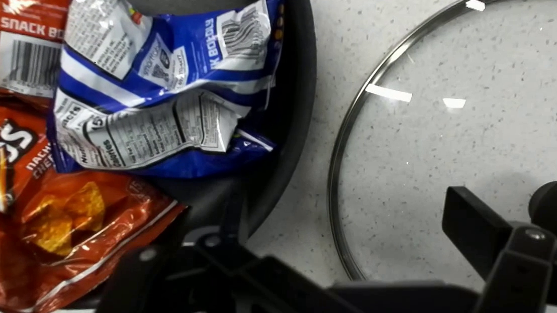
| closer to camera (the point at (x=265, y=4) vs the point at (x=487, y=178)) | the point at (x=265, y=4) |
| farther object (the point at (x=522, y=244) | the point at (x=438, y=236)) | the point at (x=438, y=236) |
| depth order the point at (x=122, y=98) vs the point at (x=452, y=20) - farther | the point at (x=452, y=20) |
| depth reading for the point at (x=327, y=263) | 28.4 centimetres |
